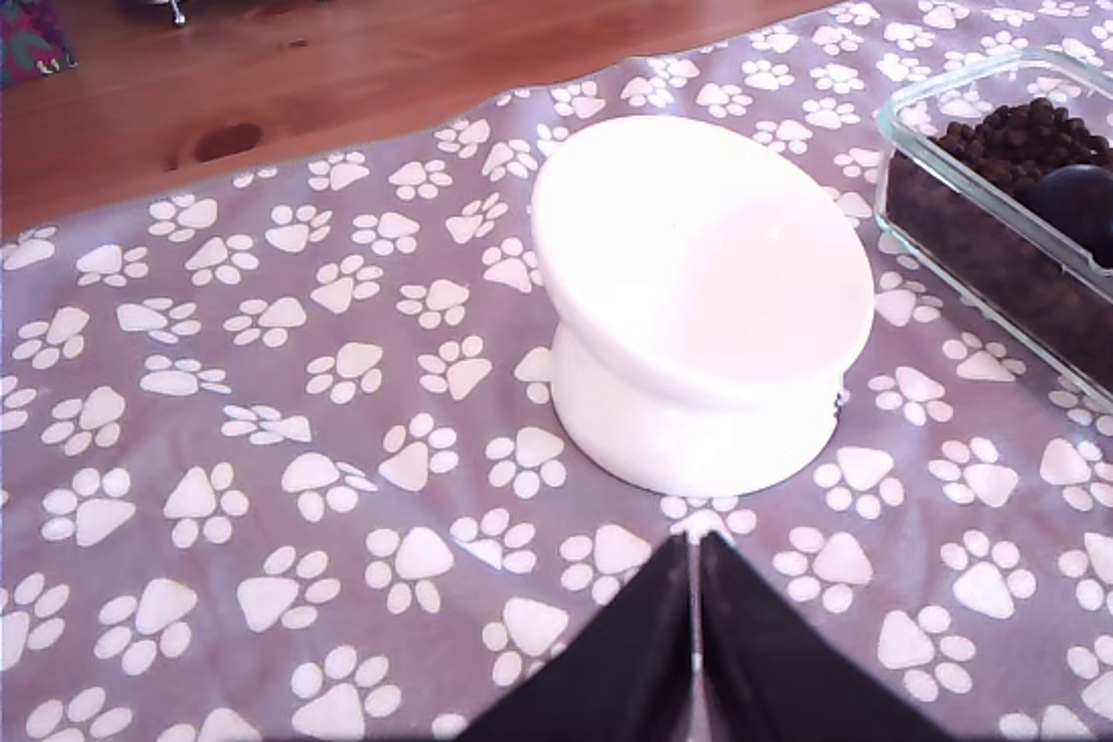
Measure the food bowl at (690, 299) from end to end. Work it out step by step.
True span: about 14.8 cm
Edge pixels: (685, 120), (731, 494)
Span in pixels = sqrt((731 - 685)^2 + (494 - 120)^2) = 377 px
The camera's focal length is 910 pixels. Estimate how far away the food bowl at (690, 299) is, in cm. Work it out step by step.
Depth = focal length * true span / span in pixels = 910 * 14.8 / 377 = 35.7 cm
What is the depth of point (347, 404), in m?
0.363
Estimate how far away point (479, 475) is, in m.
0.342
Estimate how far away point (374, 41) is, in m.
0.565
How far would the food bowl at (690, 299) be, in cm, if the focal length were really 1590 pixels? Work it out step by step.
Depth = focal length * true span / span in pixels = 1590 * 14.8 / 377 = 62.4 cm
